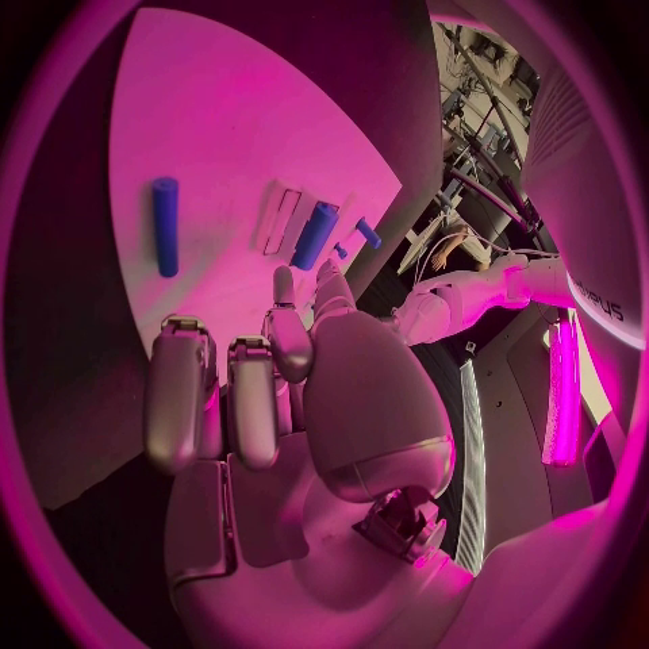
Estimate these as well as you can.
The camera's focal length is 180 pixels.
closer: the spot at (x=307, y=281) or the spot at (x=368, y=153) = The spot at (x=368, y=153).
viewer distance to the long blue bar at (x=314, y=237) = 171 millimetres.
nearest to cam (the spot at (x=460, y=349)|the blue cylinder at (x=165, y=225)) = The blue cylinder at (x=165, y=225).
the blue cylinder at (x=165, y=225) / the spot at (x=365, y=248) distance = 409 millimetres.
